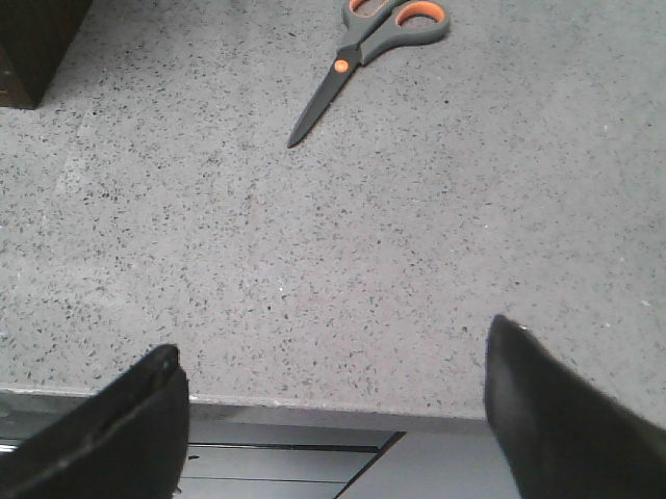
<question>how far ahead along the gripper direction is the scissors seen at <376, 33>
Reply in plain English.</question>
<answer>Along the gripper's pointing direction, the scissors seen at <376, 33> lies ahead of the fingertips by 12.5 inches.</answer>
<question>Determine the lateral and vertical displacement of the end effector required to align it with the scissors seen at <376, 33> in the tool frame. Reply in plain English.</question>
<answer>The sideways and vertical offset from the gripper's axis to the scissors seen at <376, 33> is 1.2 inches right and 3.1 inches up.</answer>
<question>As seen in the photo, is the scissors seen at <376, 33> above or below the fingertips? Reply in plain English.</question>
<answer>In the photo, the scissors seen at <376, 33> is above the fingertips.</answer>
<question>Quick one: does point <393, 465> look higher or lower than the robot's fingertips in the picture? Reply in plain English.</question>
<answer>Point <393, 465> is lower in the picture.</answer>
